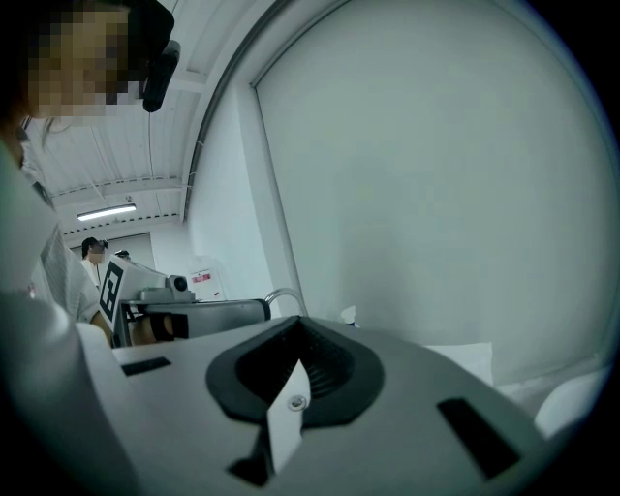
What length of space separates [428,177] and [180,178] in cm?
296.5

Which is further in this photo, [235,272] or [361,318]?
[235,272]

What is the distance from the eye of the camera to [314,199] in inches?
24.28

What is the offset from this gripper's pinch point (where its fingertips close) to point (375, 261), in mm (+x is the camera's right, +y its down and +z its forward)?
(245, -3, 380)

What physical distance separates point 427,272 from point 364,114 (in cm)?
58.3

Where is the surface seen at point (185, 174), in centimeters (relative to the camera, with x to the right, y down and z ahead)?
(-176.9, -104.7, 162.6)

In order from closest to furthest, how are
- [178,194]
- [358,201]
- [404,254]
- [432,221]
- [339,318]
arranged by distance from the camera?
[432,221], [404,254], [358,201], [339,318], [178,194]

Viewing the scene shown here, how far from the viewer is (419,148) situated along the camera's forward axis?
325mm

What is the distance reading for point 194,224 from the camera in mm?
2118

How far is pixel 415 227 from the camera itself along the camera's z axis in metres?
0.385

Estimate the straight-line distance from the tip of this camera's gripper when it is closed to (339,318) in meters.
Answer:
0.608

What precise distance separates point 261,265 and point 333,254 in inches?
14.32

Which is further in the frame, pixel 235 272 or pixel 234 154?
pixel 235 272

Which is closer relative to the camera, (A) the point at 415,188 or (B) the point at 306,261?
(A) the point at 415,188

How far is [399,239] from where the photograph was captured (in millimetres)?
422

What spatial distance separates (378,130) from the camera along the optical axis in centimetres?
39.0

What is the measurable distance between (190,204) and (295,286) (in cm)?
283.5

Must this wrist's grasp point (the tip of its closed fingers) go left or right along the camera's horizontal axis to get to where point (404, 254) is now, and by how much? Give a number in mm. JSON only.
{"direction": "right", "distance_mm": 316}

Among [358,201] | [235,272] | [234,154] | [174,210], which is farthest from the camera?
[174,210]

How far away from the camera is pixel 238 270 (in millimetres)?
930

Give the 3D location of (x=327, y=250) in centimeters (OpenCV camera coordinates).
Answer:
(8.6, 1.4, 61.5)

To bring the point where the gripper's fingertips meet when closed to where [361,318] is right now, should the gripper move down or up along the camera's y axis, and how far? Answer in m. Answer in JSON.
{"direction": "down", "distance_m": 0.241}

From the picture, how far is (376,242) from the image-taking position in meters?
0.475

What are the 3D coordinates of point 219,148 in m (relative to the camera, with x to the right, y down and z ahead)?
(-0.688, -0.769, 0.914)

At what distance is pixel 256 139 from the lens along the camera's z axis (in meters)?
0.730

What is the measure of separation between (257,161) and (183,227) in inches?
148.96

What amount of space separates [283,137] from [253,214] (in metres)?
0.457
